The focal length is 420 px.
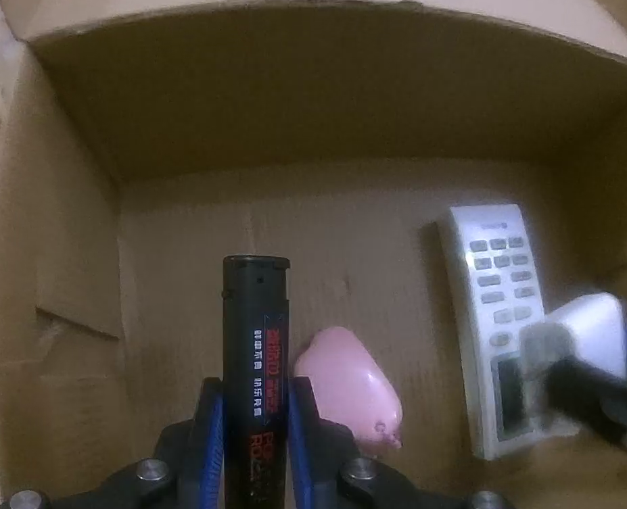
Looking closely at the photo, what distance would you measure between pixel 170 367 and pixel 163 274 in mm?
44

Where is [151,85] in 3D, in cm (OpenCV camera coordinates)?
(-5.5, -6.1, 13.1)

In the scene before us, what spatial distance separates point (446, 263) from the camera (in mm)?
209

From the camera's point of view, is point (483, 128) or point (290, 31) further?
point (483, 128)

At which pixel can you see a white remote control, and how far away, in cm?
(497, 307), 18.5 cm

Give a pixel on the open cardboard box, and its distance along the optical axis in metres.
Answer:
(71,226), 0.131 metres

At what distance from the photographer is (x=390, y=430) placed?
0.156 meters

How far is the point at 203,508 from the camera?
66 millimetres

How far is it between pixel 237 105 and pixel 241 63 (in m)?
0.025

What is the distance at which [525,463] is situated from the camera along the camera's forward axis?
7.25 inches

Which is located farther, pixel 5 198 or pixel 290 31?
pixel 290 31

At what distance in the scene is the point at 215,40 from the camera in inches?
4.70

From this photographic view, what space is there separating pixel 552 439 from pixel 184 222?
0.759 ft

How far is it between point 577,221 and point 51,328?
28.6cm

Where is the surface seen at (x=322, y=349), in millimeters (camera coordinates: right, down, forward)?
(5, 41, 177)

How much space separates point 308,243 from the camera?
0.663ft

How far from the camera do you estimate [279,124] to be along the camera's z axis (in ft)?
0.573

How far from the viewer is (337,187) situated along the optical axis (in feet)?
0.698

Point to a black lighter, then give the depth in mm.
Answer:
(257, 361), 106 mm
